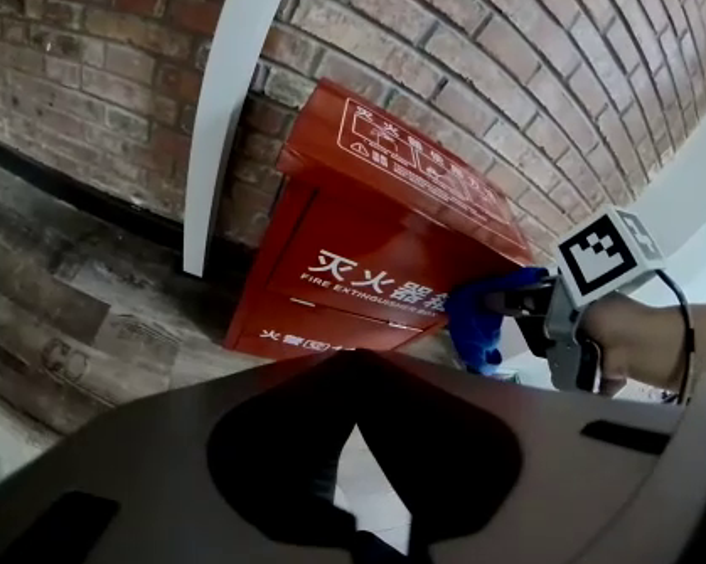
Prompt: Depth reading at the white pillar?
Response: Its depth is about 22.9 cm.

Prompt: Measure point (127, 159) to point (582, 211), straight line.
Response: approx 110.1 cm

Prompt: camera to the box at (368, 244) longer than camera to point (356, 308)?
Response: No

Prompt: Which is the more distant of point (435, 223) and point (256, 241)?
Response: Point (256, 241) sits farther back.

